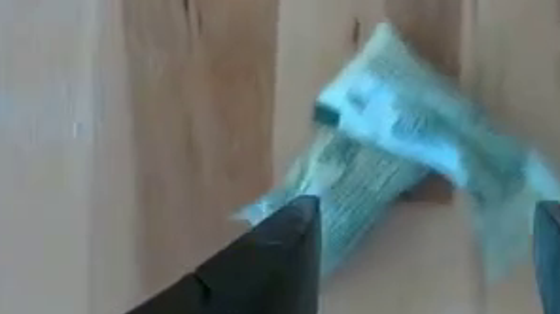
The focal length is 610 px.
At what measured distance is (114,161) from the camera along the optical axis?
15.7 centimetres

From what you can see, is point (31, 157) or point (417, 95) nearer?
point (417, 95)

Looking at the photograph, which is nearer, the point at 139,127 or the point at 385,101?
the point at 385,101

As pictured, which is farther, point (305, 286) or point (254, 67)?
point (254, 67)

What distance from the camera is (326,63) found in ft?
0.482

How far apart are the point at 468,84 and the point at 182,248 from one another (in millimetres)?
80

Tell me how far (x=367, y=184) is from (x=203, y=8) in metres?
0.059

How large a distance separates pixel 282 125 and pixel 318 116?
0.036 ft

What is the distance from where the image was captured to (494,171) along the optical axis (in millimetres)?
129

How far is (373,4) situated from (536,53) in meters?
0.041

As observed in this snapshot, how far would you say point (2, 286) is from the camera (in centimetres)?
16.4

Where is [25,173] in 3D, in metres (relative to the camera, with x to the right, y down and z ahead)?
(-0.061, 0.004, 0.161)

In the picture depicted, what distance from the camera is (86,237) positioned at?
0.159 metres

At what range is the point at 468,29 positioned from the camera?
0.140 metres

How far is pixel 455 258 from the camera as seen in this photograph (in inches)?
5.64

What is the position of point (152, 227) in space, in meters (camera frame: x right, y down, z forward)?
(-0.030, 0.017, 0.156)

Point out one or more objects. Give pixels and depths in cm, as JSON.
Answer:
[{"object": "crumpled packet", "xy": [405, 140], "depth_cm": 13.1}]

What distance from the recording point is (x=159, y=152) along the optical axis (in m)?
0.155
